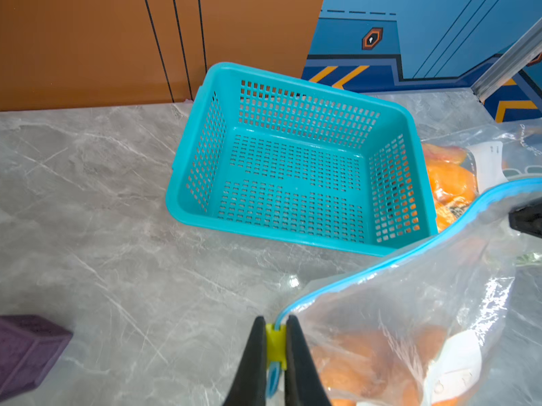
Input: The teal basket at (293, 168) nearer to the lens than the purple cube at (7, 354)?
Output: No
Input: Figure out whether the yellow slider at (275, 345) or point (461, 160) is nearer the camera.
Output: It's the yellow slider at (275, 345).
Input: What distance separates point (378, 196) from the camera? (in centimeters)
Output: Approximately 40.4 centimeters.
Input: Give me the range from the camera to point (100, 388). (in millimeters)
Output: 272 millimeters or so.
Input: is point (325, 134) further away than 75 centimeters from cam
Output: No
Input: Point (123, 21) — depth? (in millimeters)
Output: Maybe 337 millimeters.
